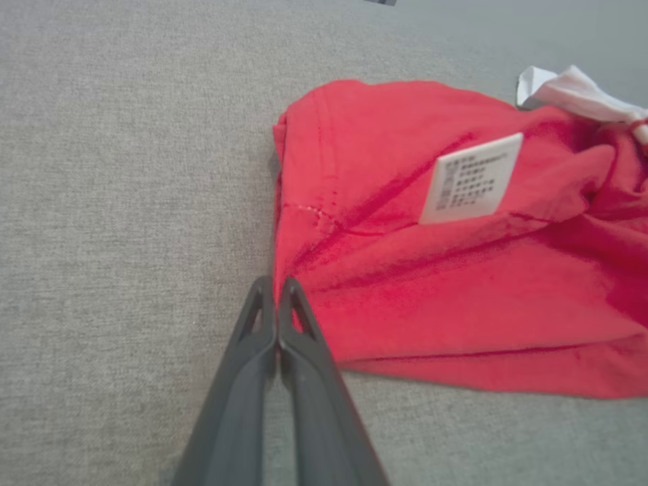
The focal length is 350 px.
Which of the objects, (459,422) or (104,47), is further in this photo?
(104,47)

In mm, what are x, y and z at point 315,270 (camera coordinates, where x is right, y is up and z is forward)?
(-3, -10, 127)

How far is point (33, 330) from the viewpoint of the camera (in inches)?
4.03

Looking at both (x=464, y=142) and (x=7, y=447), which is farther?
(x=464, y=142)

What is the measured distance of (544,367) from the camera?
0.154 meters

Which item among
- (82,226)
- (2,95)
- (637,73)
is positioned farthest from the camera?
(637,73)

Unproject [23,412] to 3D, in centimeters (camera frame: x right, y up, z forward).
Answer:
(-9.0, -5.1, 9.1)

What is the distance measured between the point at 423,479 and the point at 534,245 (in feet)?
0.400

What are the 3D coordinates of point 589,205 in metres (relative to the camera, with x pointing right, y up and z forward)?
(0.126, 0.018, 0.179)

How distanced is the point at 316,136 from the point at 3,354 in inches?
5.15

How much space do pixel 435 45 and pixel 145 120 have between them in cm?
24.5

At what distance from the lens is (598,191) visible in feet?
0.579

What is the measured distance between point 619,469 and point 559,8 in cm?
85.4

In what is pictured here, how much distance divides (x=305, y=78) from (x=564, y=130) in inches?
5.66

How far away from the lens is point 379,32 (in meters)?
0.288

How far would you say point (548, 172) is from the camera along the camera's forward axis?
16.7 cm

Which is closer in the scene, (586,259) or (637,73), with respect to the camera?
(586,259)

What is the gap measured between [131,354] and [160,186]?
2.82 inches

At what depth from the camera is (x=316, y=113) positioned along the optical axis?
0.147 metres

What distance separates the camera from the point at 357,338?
0.129 metres

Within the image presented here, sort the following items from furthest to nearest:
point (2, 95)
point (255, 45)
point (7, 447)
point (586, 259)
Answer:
point (255, 45) → point (586, 259) → point (2, 95) → point (7, 447)

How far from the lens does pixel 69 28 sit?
0.190m

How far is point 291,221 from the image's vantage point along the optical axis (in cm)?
11.6
